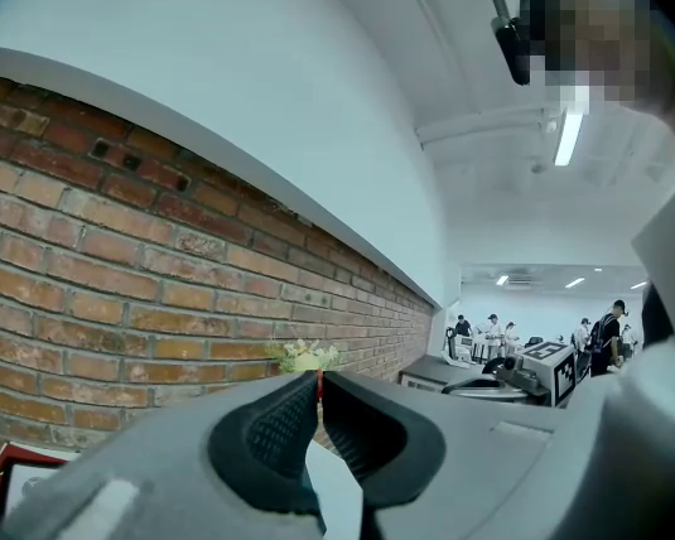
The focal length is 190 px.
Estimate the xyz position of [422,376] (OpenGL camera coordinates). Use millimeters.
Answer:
(711, -862, -1386)

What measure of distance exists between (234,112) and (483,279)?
529.9 cm

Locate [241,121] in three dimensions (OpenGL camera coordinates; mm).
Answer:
(-177, 292, -290)

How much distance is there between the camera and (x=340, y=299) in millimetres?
782

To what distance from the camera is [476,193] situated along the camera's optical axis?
233.5cm

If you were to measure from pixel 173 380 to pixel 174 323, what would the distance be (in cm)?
13.2

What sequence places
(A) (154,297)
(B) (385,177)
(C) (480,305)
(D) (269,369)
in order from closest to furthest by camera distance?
(A) (154,297) → (D) (269,369) → (B) (385,177) → (C) (480,305)

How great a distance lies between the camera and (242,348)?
1.424ft

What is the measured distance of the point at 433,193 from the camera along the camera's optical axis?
188.2 centimetres

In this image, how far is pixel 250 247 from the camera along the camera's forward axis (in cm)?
46.4

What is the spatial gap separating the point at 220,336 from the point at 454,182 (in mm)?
2968

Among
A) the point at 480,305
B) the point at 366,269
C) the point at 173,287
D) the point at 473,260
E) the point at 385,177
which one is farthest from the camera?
the point at 480,305

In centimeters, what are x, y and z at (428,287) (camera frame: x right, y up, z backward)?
(76.7, -13.8, -154.5)

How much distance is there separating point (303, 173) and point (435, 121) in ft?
5.66

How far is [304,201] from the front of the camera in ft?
1.54

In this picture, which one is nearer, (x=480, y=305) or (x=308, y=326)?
(x=308, y=326)

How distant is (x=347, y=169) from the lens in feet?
1.89

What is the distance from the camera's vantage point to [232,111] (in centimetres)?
27.3

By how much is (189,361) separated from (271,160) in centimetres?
47.6

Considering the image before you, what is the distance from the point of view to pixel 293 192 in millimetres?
434

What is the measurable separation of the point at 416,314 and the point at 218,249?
189.0 centimetres

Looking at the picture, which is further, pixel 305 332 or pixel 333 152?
pixel 305 332

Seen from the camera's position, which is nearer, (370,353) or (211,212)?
(211,212)
